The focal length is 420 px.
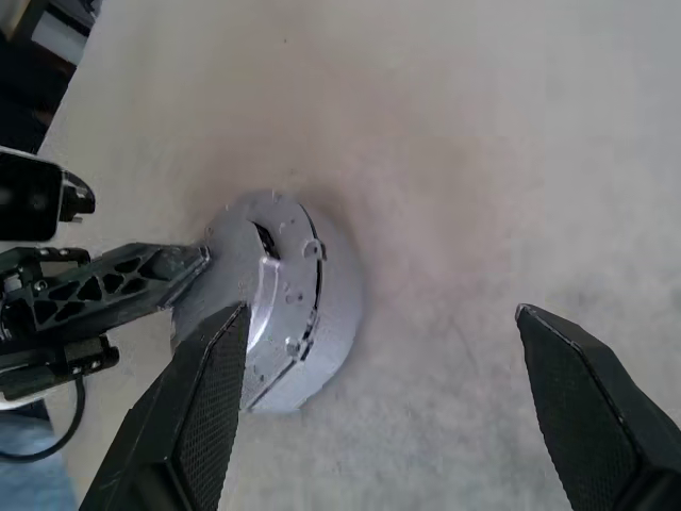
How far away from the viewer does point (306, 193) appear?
221mm

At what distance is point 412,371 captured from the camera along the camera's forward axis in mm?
156

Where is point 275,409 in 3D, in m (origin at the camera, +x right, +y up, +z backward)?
(-0.025, -0.064, -0.171)

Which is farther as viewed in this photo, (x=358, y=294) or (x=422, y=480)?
(x=358, y=294)

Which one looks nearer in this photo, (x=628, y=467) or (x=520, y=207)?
(x=628, y=467)

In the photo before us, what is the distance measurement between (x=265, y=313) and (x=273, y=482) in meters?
0.080

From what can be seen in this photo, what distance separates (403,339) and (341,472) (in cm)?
5.7

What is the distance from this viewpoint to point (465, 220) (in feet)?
0.534

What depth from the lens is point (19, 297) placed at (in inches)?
5.93

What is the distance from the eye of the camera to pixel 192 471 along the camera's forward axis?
6.5 cm

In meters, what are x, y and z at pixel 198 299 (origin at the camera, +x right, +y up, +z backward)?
(-0.056, -0.019, -0.171)

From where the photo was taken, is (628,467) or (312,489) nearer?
(628,467)

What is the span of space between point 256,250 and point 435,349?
3.01 inches

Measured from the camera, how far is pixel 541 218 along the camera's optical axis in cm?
14.6

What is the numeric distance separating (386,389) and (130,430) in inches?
4.39

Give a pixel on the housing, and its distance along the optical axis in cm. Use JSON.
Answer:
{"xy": [325, 335], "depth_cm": 16.0}

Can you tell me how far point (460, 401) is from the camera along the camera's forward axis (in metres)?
0.143

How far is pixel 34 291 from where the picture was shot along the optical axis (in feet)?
0.491
